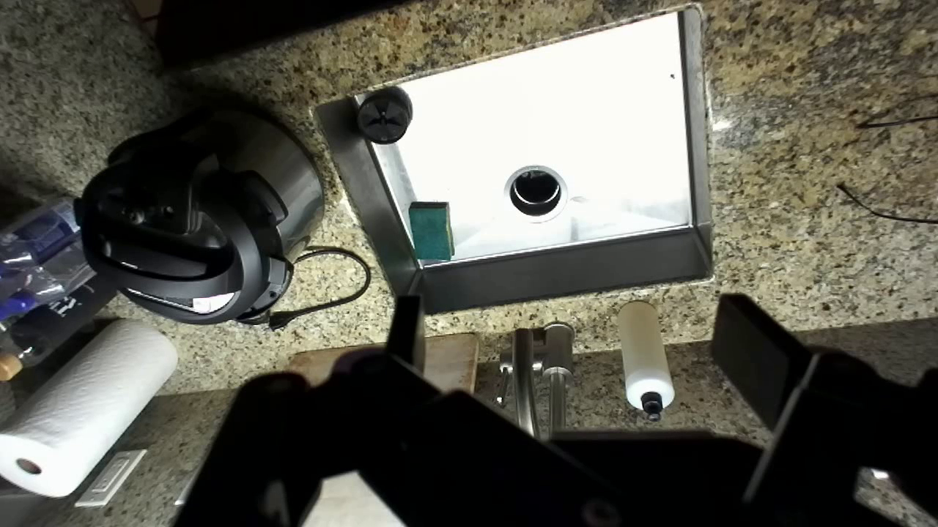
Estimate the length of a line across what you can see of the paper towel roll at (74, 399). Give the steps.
True size ≈ 14.5 cm
Edges: (50, 379), (119, 436)
Apparent size = √((119 - 50)² + (436 - 379)²) = 89 px
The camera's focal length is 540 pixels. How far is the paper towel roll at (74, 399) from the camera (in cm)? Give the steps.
Depth = focal length × true size / apparent size = 540 × 14.5 / 89 = 88.0 cm
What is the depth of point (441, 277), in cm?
102.4
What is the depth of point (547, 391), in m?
0.857
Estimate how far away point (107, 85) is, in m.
0.785
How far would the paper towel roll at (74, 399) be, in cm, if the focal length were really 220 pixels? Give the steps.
Depth = focal length × true size / apparent size = 220 × 14.5 / 89 = 35.8 cm
